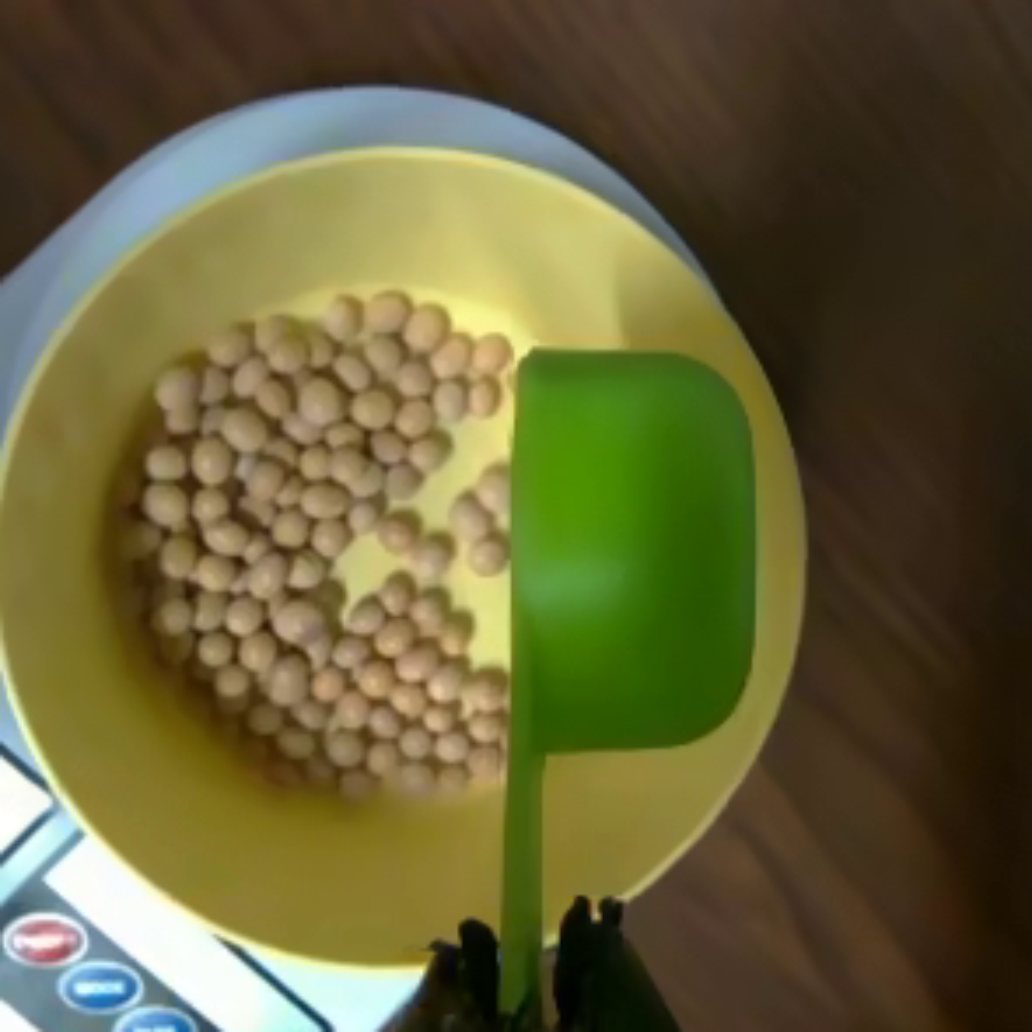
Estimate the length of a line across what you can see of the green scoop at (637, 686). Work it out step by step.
True size: about 2.3 cm
Endpoints: (512, 684), (743, 688)
Apparent size = sqrt((743 - 512)^2 + (688 - 684)^2) = 231 px
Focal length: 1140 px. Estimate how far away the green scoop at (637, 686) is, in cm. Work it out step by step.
Depth = focal length * true size / apparent size = 1140 * 2.3 / 231 = 11.4 cm
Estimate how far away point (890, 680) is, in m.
0.280
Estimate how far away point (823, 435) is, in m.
0.268
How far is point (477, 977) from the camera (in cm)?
9.0
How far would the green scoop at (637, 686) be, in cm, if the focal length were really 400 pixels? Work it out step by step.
Depth = focal length * true size / apparent size = 400 * 2.3 / 231 = 4.0 cm
